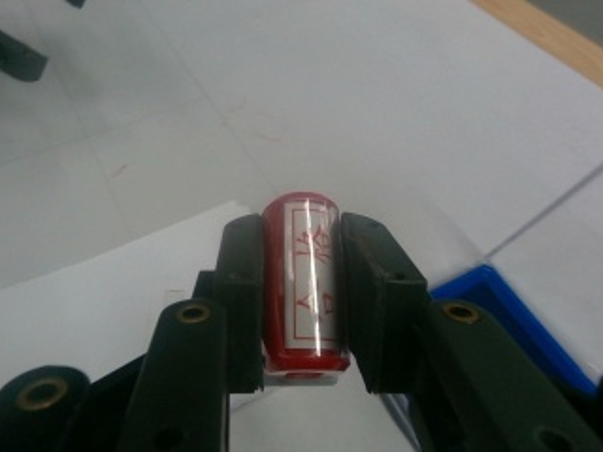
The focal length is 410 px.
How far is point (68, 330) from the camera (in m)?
0.20
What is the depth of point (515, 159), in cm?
28.8
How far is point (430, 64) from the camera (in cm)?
34.4
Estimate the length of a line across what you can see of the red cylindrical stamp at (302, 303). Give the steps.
True size ≈ 4.8 cm
Edges: (295, 192), (308, 378)
Apparent size = sqrt((308 - 295)^2 + (378 - 192)^2) = 186 px
